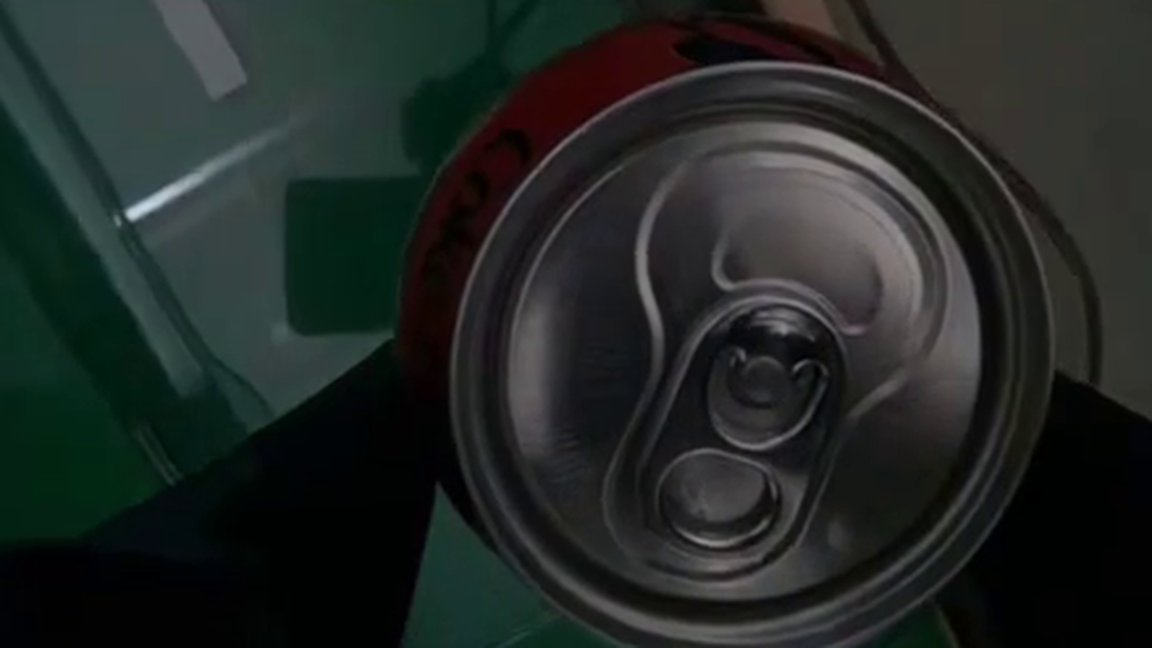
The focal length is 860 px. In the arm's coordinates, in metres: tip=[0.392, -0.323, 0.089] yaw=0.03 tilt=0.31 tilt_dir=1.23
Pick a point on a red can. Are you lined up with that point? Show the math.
Red can: pixel (754, 368)
Going straight down, the gripper lands at: (670, 373)
Gap right in the picture ≈ 0.001 m
Gap up in the picture ≈ 0.008 m
Picture right, in the arm's axes = (cos(yaw), sin(yaw)) = (cos(0.03), sin(0.03)) = (1.000, 0.030)
Picture up, in the arm's axes = (-sin(yaw), cos(yaw)) = (-0.030, 1.000)
Move = gap right · picture right + gap up · picture up = 0.001 · (1.000, 0.030) + 0.008 · (-0.030, 1.000) = (0.001, 0.008) m
New position = tip + move = (0.392, -0.323) + (0.001, 0.008) = (0.393, -0.315) m
Length of the move = √(0.001² + 0.008²) = 0.008 m
Lined up (within 0.02 m)? 0.008 < 0.02, so yes
